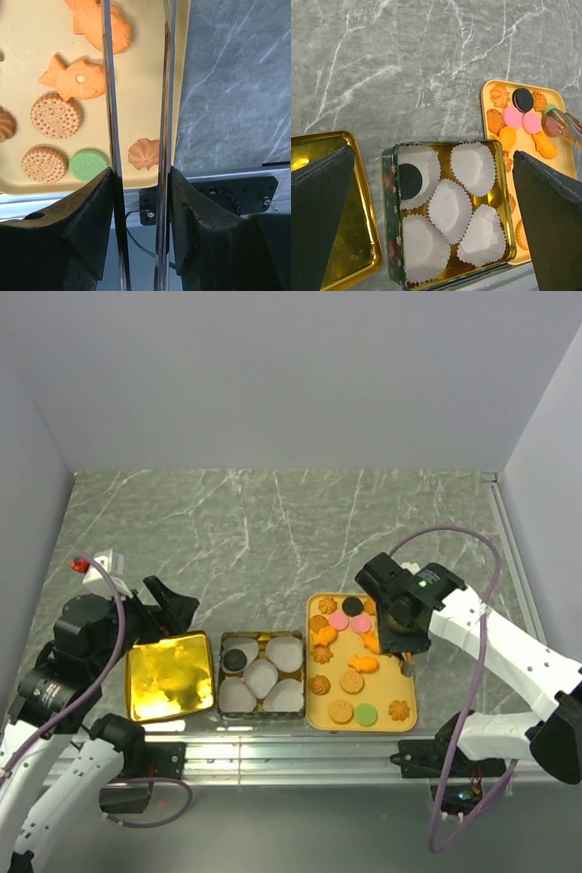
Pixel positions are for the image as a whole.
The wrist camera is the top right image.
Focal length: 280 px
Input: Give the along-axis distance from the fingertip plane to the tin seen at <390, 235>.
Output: Approximately 1.1 in.
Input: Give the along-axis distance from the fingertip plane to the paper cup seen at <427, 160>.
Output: Approximately 4.9 in.
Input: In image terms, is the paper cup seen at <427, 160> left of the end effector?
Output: Yes.
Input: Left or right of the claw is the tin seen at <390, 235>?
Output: Pretty sure it's left.
